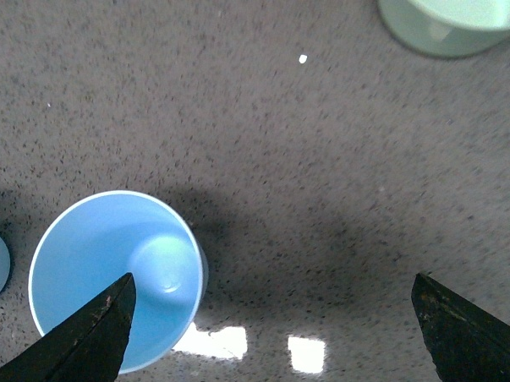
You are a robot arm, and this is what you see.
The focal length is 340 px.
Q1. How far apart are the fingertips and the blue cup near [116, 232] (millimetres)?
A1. 123

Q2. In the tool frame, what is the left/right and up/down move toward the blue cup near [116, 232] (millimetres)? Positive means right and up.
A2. (-79, -40)

